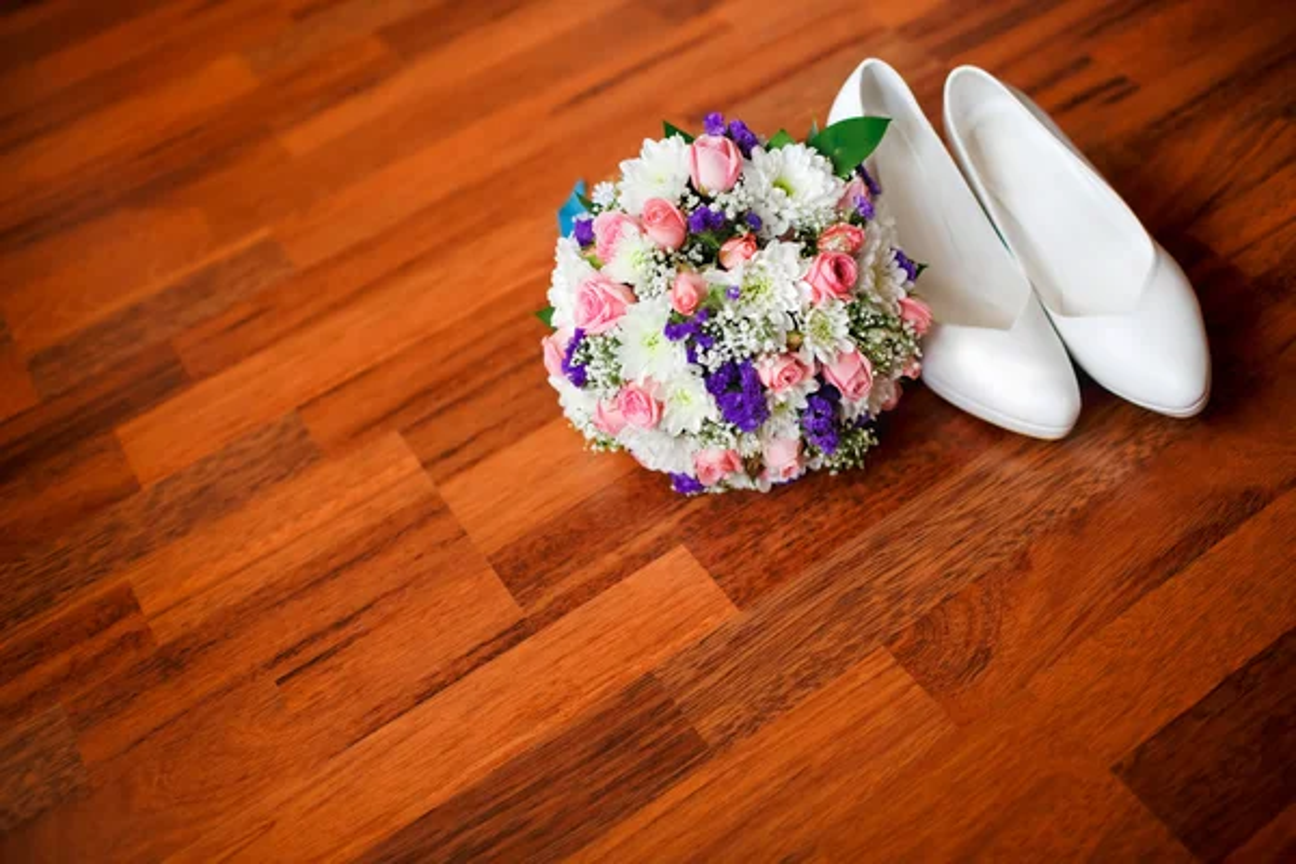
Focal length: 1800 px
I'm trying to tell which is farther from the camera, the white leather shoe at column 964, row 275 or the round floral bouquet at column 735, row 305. white leather shoe
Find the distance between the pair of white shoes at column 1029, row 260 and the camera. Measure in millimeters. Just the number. 1030
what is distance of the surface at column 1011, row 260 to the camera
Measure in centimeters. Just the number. 101.4
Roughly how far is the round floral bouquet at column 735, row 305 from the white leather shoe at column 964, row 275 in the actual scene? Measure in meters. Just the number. 0.200
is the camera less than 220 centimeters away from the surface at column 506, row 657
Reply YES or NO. YES
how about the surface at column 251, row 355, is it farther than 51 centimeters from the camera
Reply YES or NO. YES
